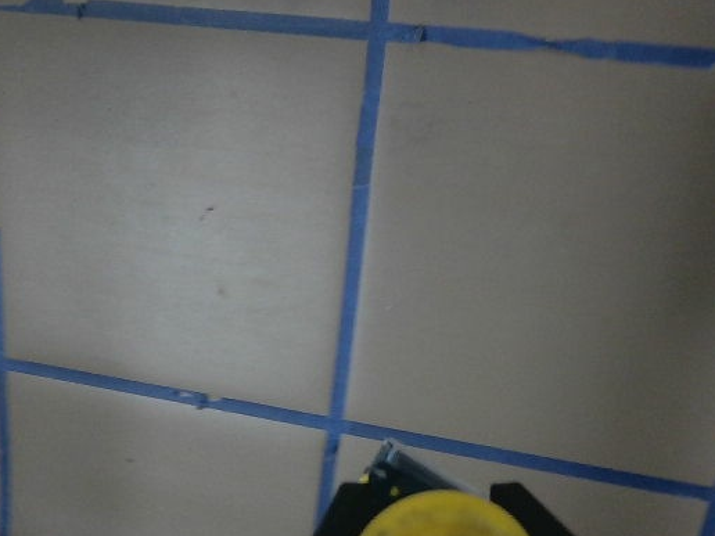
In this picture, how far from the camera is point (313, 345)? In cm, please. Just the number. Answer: 40.8
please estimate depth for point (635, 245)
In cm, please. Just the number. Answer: 35.0
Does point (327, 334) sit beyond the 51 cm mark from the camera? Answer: No
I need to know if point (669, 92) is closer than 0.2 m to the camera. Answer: No
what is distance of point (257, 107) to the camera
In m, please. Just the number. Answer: 0.379
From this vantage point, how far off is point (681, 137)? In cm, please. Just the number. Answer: 33.2
